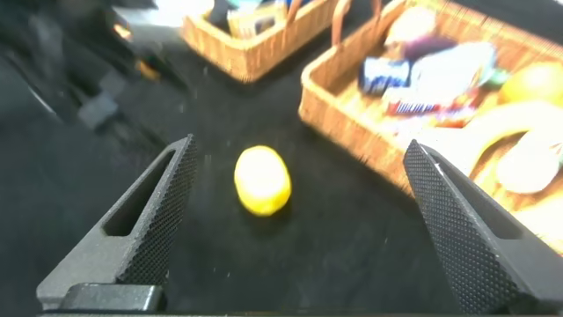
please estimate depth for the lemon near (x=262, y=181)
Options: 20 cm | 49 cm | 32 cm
32 cm
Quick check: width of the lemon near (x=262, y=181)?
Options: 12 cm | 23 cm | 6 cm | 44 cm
6 cm
